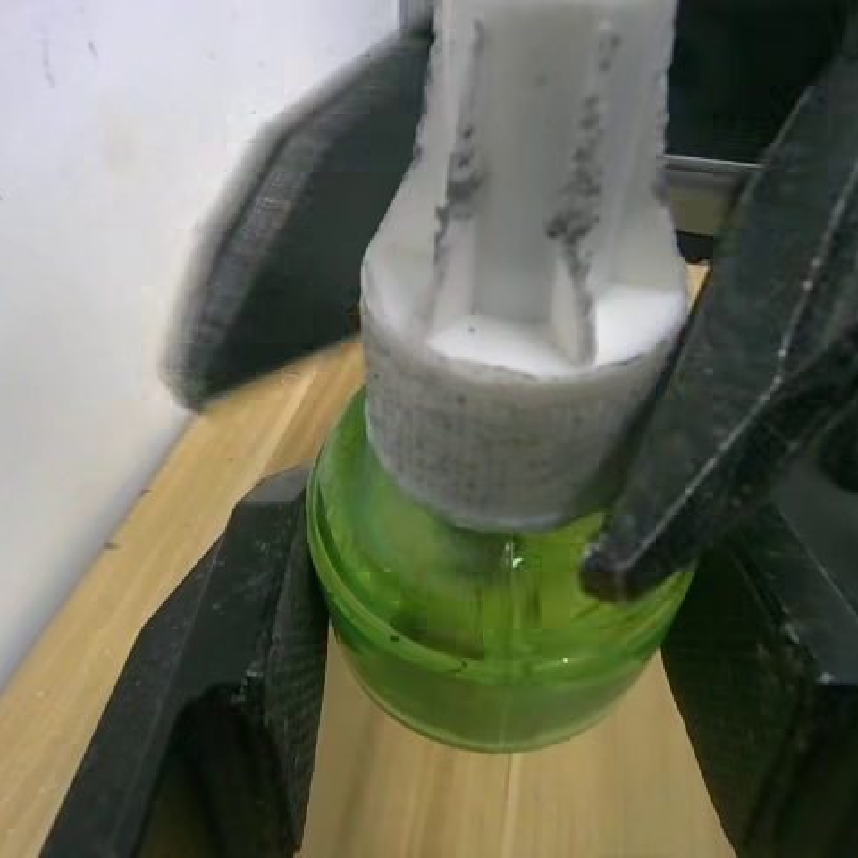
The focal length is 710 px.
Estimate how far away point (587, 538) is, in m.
0.060
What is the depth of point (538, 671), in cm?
6.3
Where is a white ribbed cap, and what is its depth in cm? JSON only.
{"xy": [526, 269], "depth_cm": 5.1}
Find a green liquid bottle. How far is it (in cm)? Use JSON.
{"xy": [481, 626], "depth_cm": 6.2}
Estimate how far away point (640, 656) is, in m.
0.069
